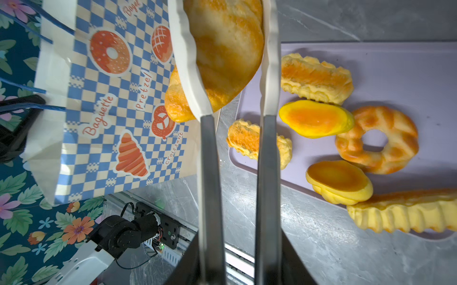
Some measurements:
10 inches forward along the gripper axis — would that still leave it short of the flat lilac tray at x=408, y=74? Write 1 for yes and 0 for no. 0
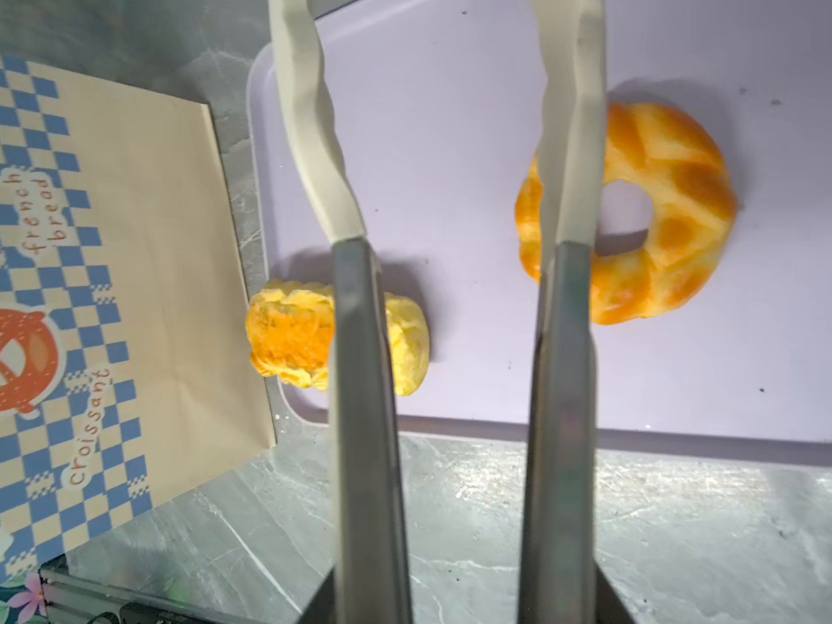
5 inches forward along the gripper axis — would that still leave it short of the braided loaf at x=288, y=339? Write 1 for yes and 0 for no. 1
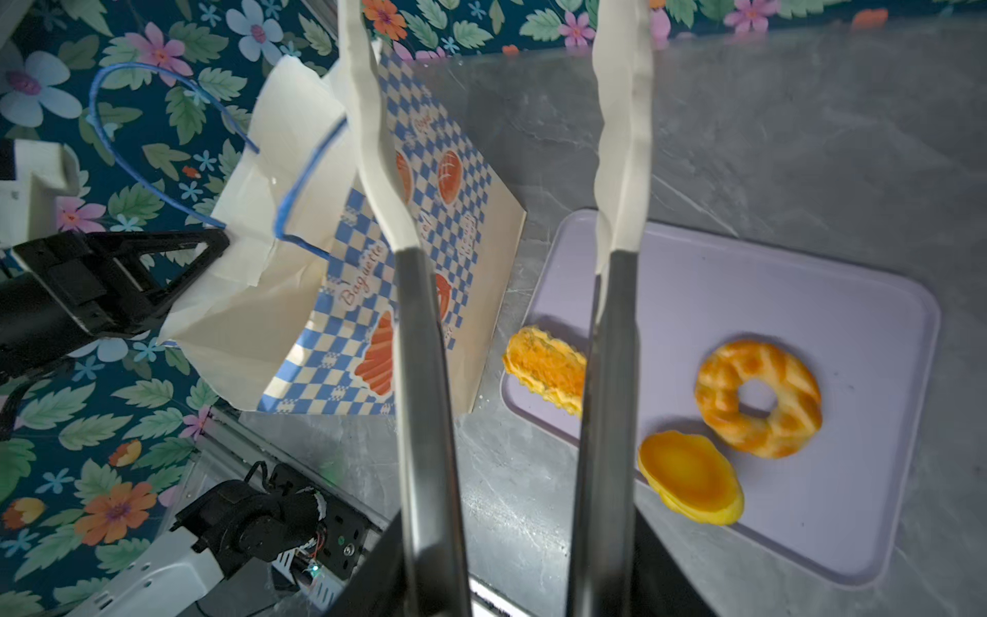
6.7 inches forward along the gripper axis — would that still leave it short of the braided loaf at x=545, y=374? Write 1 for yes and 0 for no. 1
